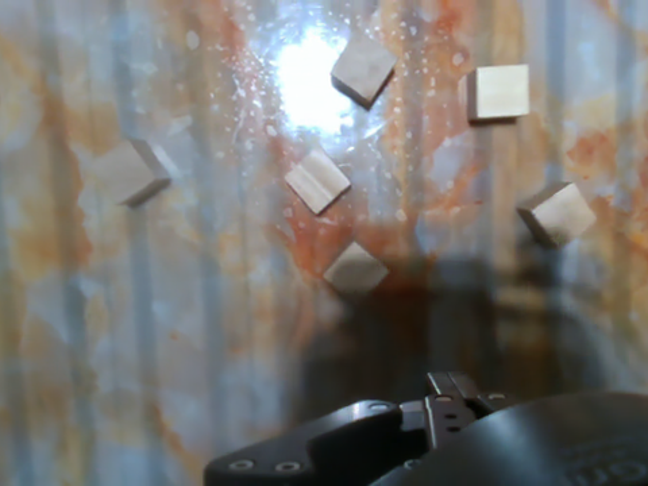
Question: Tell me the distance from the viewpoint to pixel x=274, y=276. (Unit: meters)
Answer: Around 0.40 m.

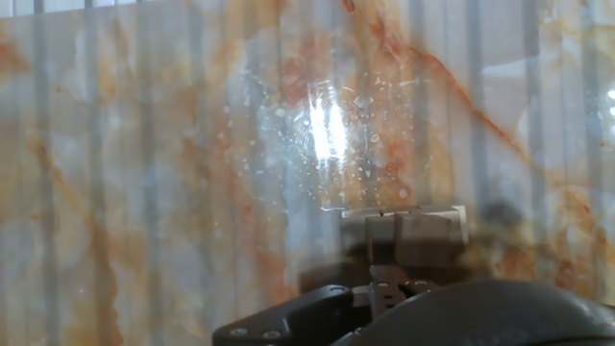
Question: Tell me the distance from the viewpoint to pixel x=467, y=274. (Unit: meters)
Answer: Around 0.35 m.

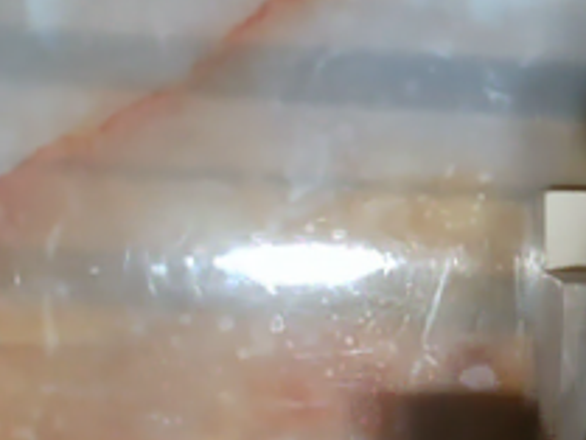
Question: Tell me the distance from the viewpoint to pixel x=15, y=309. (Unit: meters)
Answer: Around 0.27 m.

